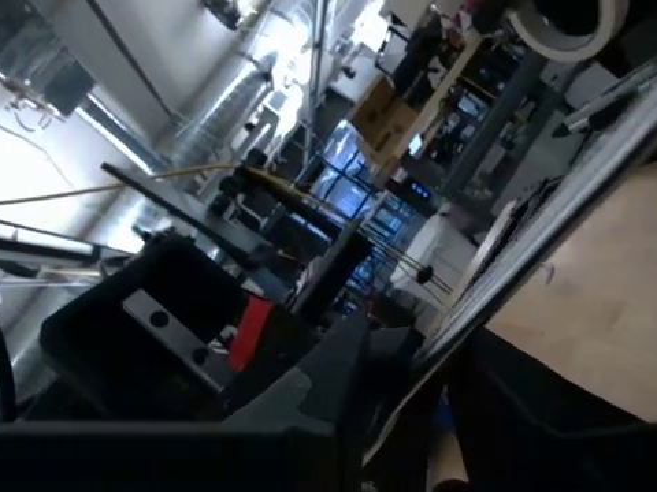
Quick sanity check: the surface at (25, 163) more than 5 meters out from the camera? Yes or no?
no
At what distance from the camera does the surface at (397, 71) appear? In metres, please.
2.19 meters
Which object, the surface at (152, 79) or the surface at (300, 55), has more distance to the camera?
the surface at (300, 55)
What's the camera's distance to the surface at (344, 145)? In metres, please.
5.06 meters
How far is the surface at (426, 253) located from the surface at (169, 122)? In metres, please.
2.91 meters
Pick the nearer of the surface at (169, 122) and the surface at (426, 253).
the surface at (426, 253)
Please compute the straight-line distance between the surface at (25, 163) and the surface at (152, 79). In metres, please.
1.17 meters
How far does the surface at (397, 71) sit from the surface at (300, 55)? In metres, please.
2.86 meters
